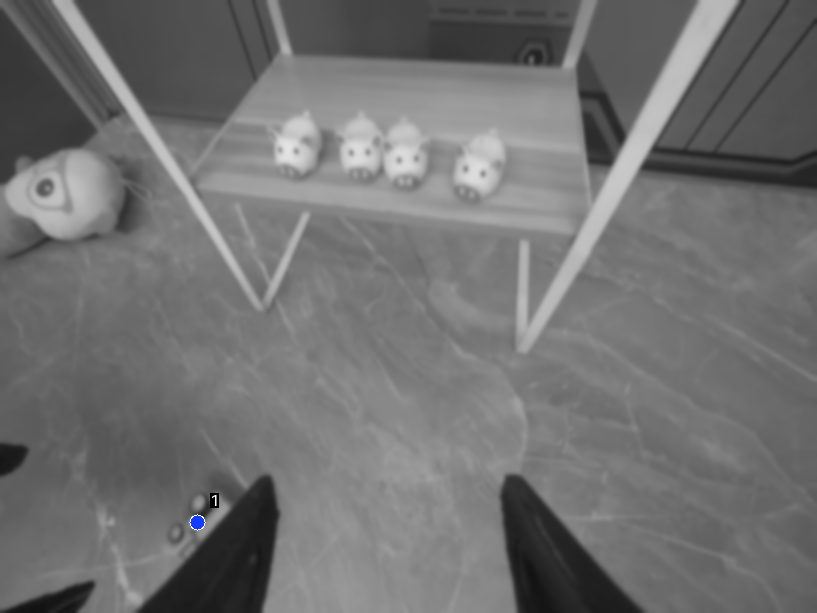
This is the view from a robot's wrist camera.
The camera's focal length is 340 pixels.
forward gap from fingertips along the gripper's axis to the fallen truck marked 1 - 103 millimetres.
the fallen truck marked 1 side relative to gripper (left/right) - Left.
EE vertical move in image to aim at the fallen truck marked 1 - Down.
